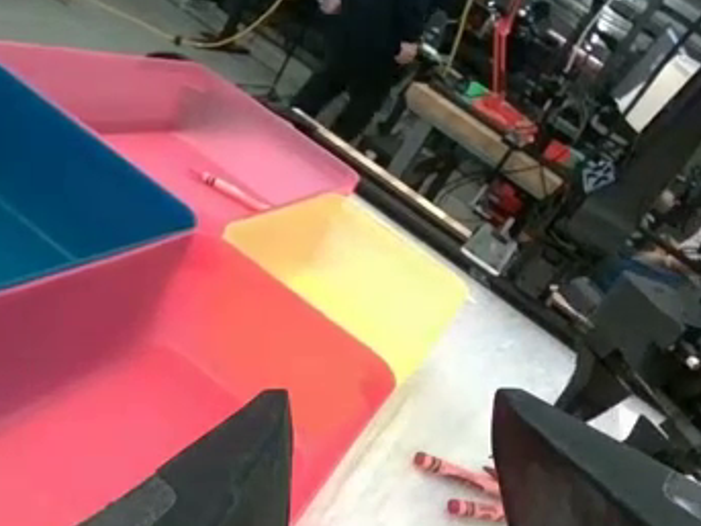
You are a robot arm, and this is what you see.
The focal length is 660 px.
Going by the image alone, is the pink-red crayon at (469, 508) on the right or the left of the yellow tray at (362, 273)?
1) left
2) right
2
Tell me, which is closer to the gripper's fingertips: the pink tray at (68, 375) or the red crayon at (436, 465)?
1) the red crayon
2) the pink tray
2
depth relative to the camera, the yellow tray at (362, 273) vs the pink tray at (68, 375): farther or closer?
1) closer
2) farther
2
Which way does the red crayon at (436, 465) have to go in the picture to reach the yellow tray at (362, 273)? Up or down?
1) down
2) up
2
